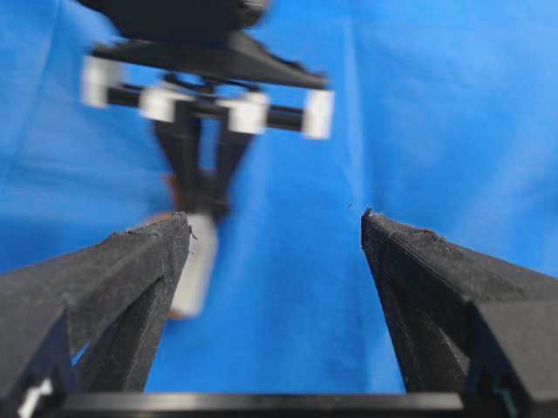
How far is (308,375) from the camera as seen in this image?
341 millimetres

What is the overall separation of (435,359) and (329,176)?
0.300 meters

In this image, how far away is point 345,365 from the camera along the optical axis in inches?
13.58

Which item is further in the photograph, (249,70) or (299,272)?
(299,272)

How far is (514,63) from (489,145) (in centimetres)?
10.7

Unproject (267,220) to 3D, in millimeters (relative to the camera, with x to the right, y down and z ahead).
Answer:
(-1, 11, 398)

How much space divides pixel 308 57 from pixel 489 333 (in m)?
0.427

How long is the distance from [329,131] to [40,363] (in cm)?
37.2

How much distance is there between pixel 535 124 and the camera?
17.95 inches

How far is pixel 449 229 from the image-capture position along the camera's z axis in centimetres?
39.8

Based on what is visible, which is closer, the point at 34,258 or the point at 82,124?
the point at 34,258

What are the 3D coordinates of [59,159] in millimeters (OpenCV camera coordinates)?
(-158, -35, 419)

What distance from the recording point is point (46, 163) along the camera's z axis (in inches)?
16.38

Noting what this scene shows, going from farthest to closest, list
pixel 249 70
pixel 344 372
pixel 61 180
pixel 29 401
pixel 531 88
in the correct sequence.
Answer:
pixel 531 88 → pixel 61 180 → pixel 344 372 → pixel 249 70 → pixel 29 401

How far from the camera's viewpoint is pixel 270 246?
0.386m

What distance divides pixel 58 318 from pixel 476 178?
386 millimetres

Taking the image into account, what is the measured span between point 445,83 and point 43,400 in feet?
1.492

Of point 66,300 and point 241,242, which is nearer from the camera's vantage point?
point 66,300

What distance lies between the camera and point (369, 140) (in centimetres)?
43.9

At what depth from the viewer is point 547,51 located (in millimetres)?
506

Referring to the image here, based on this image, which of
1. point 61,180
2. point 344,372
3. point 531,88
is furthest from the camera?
point 531,88

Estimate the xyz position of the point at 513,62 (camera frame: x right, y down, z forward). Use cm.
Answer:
(21.9, -12.9, 49.6)

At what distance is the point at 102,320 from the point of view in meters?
0.105
